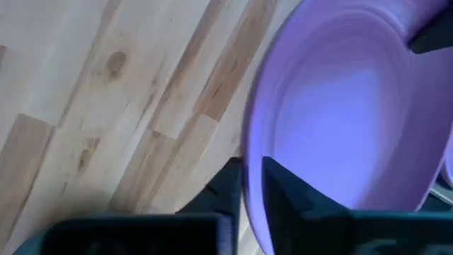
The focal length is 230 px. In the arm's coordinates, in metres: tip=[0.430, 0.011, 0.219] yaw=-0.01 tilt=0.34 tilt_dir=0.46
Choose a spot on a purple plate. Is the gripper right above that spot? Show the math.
Purple plate: at (351, 101)
Where the gripper would land: (189, 109)
Offset right in the image ≈ 0.088 m
Offset up in the image ≈ 0.026 m
Image right, in the arm's axes = (cos(yaw), sin(yaw)) = (cos(-0.01), sin(-0.01)) = (1.000, -0.010)
Image up, in the arm's axes = (-sin(yaw), cos(yaw)) = (0.010, 1.000)
Move = offset right * image right + offset up * image up = 0.088 * (1.000, -0.010) + 0.026 * (0.010, 1.000) = (0.088, 0.025) m
Goal = tip + move = (0.430, 0.011) + (0.088, 0.025) = (0.518, 0.036) m
Distance to move = sqrt(0.088^2 + 0.025^2) = 0.091 m
Lined up (within 0.02 m)? 0.091 >= 0.02, so no
